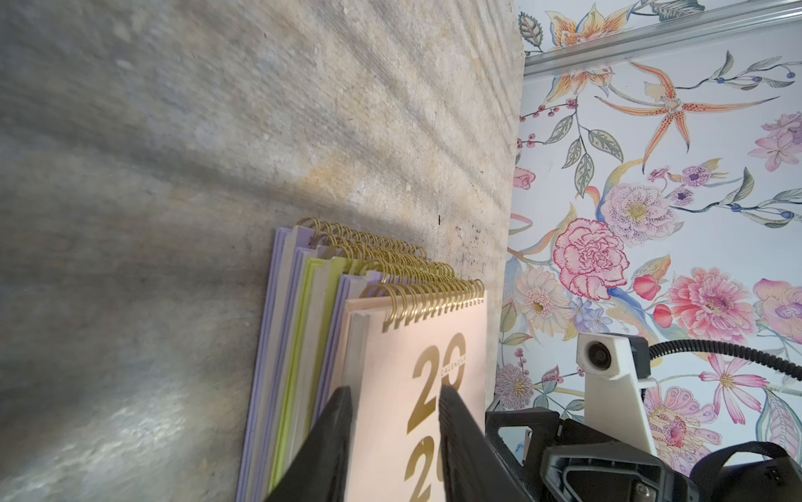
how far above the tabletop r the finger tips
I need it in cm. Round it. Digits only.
8
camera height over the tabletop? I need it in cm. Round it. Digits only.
13
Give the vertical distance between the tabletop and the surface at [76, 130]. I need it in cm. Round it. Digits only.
0
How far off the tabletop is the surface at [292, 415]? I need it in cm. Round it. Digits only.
3
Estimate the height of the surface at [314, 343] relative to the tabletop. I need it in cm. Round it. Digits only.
4
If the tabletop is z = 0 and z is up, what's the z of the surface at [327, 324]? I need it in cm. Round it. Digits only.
4
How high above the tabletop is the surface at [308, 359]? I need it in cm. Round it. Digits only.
4
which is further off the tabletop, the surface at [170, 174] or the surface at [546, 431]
surface at [546, 431]
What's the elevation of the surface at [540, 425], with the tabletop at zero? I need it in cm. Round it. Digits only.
11
